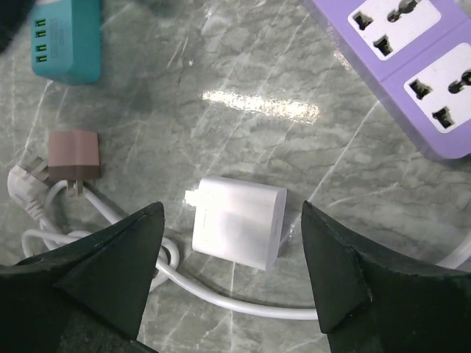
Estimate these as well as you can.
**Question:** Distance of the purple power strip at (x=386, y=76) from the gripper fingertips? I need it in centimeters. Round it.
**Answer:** 11 centimetres

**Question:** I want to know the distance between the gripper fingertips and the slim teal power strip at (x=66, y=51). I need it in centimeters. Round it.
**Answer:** 21 centimetres

